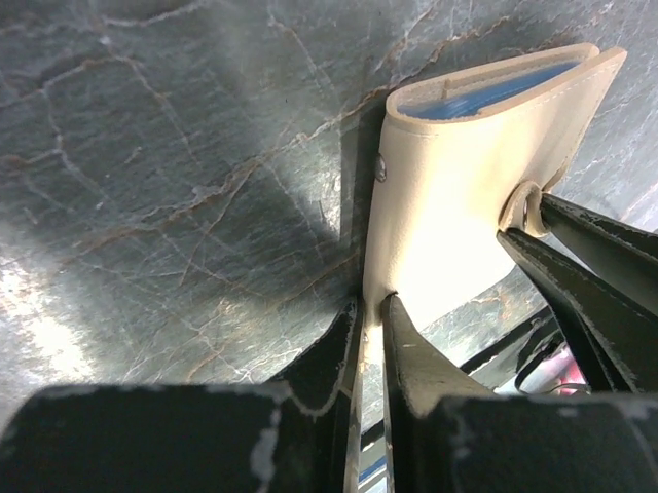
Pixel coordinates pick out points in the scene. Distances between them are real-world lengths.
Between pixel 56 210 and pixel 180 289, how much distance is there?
33 millimetres

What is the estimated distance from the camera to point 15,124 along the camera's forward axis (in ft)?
0.210

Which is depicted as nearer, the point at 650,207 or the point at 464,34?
the point at 464,34

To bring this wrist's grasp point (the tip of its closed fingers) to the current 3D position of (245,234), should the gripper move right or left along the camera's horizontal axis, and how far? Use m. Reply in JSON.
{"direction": "left", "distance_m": 0.033}

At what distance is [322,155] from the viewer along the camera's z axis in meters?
0.098

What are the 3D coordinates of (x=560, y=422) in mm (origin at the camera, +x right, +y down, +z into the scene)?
(17, 13, 30)

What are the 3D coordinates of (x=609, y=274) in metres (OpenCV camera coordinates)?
(0.077, 0.008, 0.114)

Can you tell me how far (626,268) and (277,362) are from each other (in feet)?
0.353

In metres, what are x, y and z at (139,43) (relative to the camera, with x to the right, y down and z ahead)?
(-0.026, -0.028, 0.065)

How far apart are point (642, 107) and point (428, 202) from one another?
146mm

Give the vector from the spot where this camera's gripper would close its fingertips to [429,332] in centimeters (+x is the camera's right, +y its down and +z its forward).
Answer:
(3.4, 2.3, 6.5)

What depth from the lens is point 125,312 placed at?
0.320 ft

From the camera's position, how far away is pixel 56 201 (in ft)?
0.242

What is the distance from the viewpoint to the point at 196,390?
0.035m

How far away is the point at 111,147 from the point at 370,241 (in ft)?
0.232

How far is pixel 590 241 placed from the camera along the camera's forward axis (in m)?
0.119

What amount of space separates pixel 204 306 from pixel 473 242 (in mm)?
83

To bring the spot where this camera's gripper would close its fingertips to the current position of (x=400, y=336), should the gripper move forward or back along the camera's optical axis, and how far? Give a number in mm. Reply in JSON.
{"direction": "back", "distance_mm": 46}

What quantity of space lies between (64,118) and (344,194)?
2.38 inches

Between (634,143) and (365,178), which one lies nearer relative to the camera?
(365,178)

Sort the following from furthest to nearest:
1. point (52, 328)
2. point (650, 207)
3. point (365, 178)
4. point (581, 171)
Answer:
point (650, 207) > point (581, 171) > point (365, 178) > point (52, 328)

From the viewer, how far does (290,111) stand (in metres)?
0.086

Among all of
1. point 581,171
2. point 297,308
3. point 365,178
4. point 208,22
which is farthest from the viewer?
point 581,171

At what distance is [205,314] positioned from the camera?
112 mm

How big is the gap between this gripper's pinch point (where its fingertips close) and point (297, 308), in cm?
2.8

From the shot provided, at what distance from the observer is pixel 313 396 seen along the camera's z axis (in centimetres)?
6.9

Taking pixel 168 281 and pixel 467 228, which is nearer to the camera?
pixel 168 281
